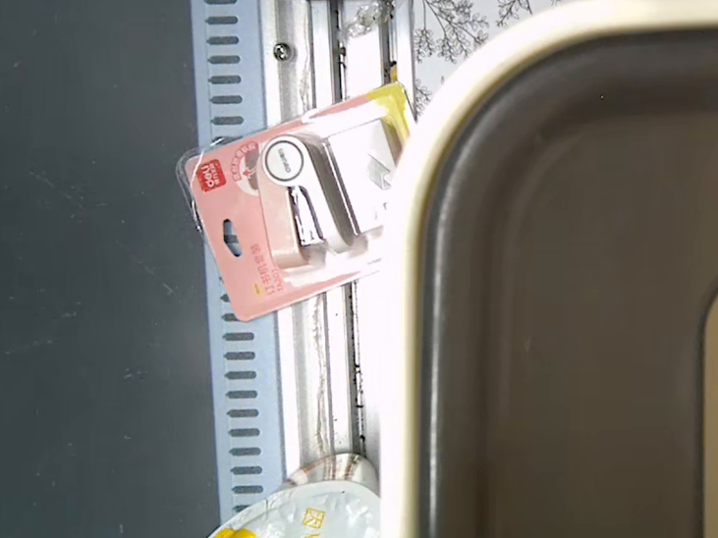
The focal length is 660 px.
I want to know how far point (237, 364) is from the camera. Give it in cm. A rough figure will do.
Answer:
The depth is 45 cm.
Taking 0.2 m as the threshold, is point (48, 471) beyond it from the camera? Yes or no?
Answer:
yes
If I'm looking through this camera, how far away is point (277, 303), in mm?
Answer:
Estimated at 429 mm.
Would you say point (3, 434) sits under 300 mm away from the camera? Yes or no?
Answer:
no
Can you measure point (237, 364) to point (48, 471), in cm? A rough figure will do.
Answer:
Estimated: 13 cm.
